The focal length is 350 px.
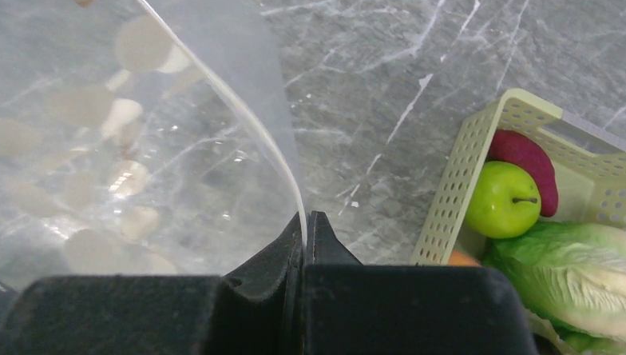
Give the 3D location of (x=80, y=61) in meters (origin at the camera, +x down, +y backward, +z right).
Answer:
(-0.116, -0.351, -0.233)

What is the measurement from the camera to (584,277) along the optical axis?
0.277m

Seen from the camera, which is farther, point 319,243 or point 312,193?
point 312,193

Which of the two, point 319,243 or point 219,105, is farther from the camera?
point 219,105

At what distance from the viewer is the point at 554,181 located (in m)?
0.370

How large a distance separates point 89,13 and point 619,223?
60.6 cm

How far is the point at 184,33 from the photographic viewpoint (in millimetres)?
363

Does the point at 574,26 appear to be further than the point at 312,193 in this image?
Yes

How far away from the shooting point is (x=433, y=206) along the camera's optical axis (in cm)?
37.9

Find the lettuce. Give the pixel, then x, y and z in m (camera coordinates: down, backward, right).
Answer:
(595,276), at (0.079, -0.269, 0.227)

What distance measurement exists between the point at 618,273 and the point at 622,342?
76 mm

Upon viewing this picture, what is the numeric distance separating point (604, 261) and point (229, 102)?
1.210ft

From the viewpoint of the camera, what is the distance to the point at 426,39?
0.398 m

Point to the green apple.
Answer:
(499,208)

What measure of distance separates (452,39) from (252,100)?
0.245m

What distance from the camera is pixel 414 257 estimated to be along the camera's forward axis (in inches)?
14.65

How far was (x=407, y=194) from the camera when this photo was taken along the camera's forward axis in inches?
15.25

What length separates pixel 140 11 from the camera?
359 mm

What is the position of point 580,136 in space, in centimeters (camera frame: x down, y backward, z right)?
(-4.2, -33.8, 27.1)
